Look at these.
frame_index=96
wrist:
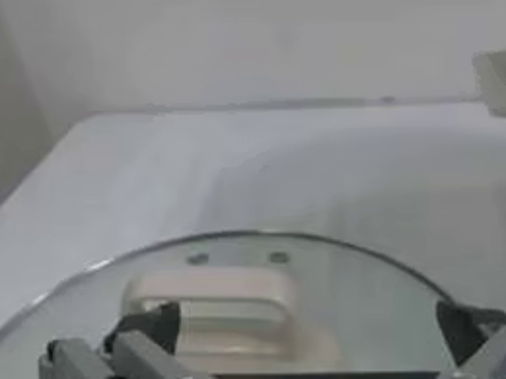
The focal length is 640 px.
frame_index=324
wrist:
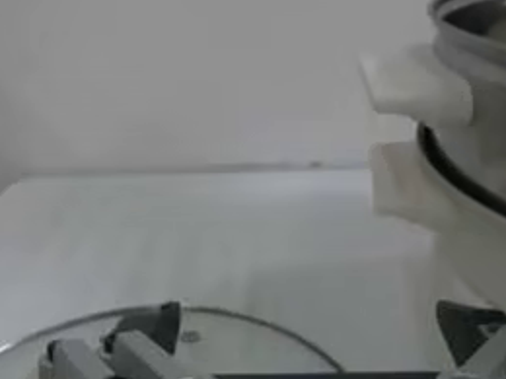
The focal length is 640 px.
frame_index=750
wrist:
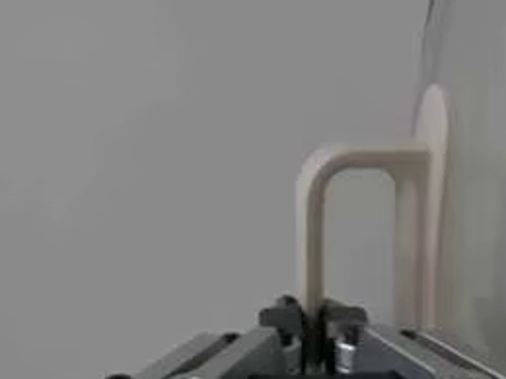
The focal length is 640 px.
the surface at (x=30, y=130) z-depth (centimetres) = 60.9
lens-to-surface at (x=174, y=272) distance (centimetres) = 63.8
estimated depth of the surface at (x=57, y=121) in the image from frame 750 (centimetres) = 60.3
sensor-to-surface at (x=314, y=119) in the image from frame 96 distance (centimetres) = 64.3
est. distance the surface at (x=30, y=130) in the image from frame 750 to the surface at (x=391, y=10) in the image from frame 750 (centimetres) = 35.1
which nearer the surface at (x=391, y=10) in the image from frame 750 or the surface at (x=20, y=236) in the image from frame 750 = surface at (x=391, y=10) in the image from frame 750
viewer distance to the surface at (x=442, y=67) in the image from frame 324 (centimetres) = 30.5
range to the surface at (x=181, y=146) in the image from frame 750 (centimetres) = 59.7
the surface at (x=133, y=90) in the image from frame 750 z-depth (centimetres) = 58.5
